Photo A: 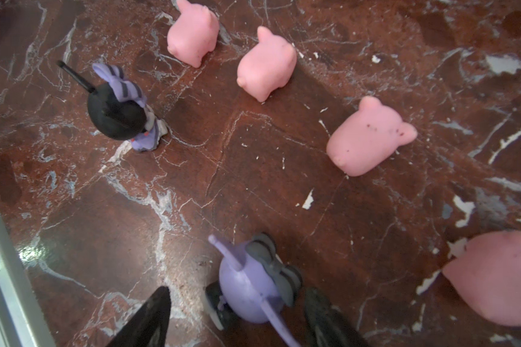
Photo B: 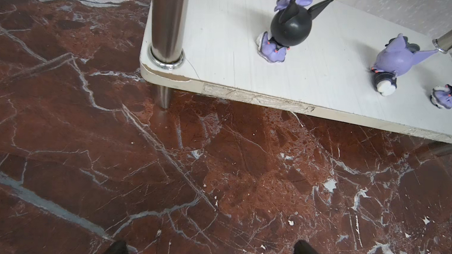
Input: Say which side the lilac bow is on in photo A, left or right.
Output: Left
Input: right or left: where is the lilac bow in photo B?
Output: Right
